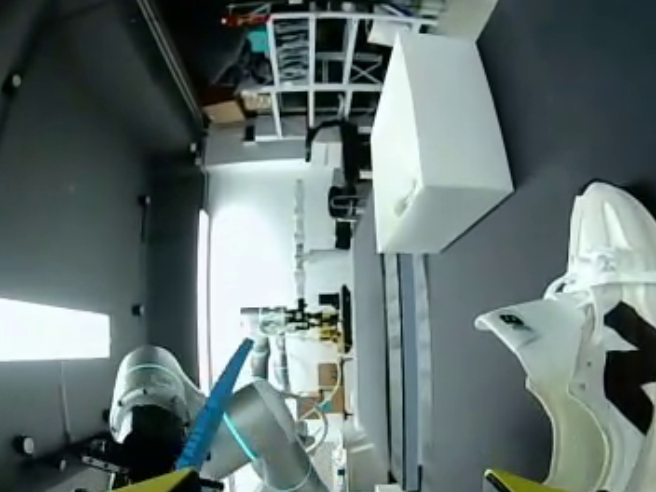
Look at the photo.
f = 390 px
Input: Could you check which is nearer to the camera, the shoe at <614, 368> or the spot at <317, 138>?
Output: the shoe at <614, 368>
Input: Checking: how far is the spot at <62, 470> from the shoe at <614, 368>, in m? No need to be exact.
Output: around 3.4 m
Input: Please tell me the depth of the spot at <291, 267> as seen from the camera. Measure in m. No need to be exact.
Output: around 4.7 m
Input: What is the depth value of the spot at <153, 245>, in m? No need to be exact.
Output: around 4.9 m
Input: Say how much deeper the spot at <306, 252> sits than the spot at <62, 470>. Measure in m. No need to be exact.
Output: around 2.2 m
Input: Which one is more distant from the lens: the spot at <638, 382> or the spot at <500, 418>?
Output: the spot at <500, 418>
